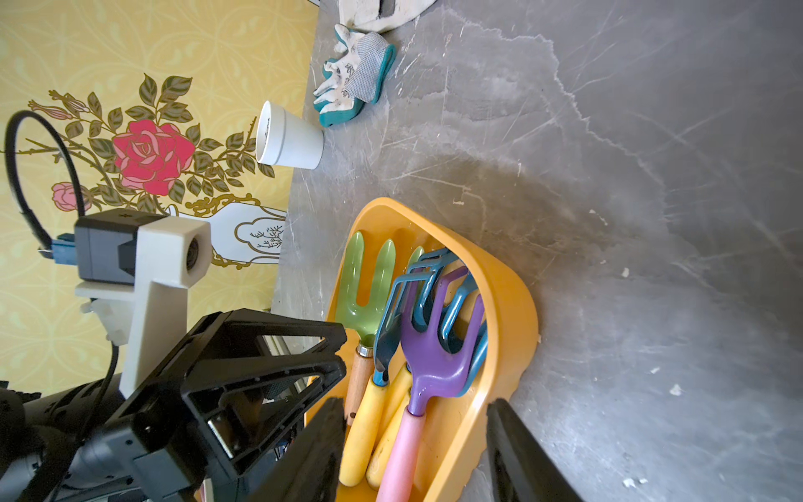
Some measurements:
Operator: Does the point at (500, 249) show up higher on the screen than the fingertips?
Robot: yes
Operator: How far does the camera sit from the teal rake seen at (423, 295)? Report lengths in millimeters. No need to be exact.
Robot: 217
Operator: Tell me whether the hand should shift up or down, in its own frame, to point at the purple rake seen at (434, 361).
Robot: down
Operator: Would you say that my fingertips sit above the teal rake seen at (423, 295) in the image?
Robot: no
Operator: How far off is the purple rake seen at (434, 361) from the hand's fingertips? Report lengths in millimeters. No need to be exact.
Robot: 109
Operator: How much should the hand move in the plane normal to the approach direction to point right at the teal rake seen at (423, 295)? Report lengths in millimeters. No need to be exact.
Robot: 10 right; 37 down
